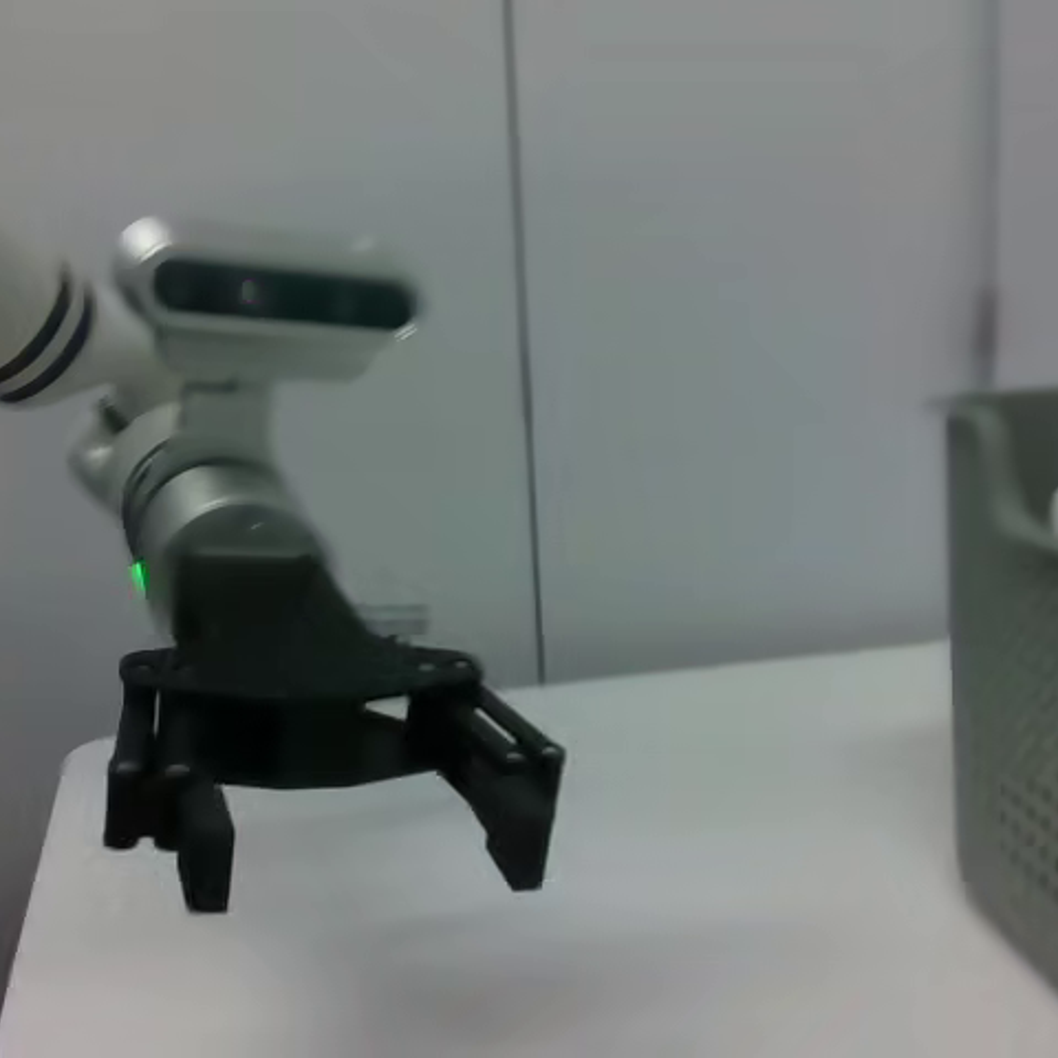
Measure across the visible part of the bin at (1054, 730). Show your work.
True size: about 22.1 cm
Opposite edges: (1043, 389), (1043, 975)
Apparent size = 975 - 389 = 586 px
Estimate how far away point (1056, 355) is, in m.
0.80
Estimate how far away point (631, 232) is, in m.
0.85
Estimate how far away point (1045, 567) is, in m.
0.42
